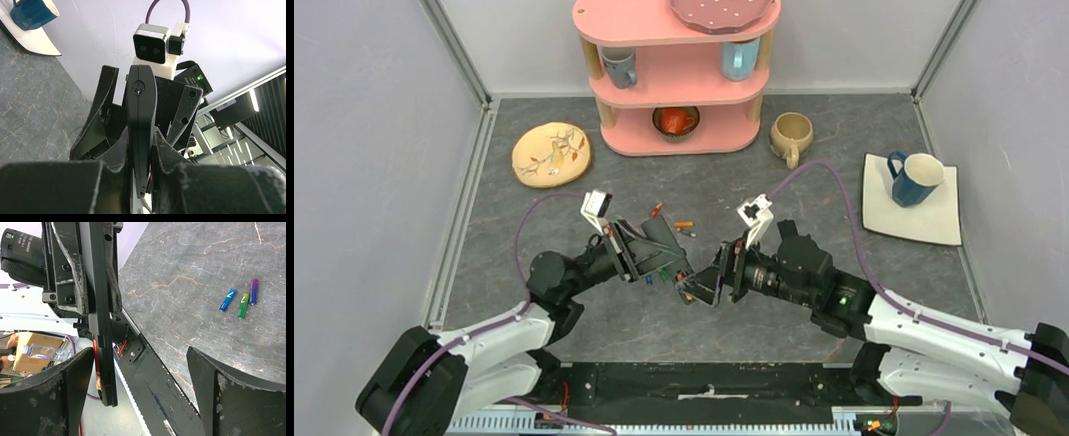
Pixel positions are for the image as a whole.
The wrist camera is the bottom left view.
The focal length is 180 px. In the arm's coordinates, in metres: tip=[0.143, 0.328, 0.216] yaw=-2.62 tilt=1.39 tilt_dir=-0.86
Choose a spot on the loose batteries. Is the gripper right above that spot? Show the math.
Loose batteries: at (243, 302)
Where the gripper would land: (139, 350)
Error right in the image ≈ 0.050 m
Error up in the image ≈ 0.113 m
Image right, in the arm's axes = (cos(yaw), sin(yaw)) = (cos(-2.62), sin(-2.62)) = (-0.867, -0.498)
Image up, in the arm's axes = (-sin(yaw), cos(yaw)) = (0.498, -0.867)
Move = error right × image right + error up × image up = 0.050 × (-0.867, -0.498) + 0.113 × (0.498, -0.867) = (0.013, -0.123) m
Goal = tip + move = (0.143, 0.328) + (0.013, -0.123) = (0.156, 0.205) m
Distance to move = √(0.013² + (-0.123)²) = 0.124 m
Lined up (within 0.02 m)? 0.124 ≥ 0.02, so no
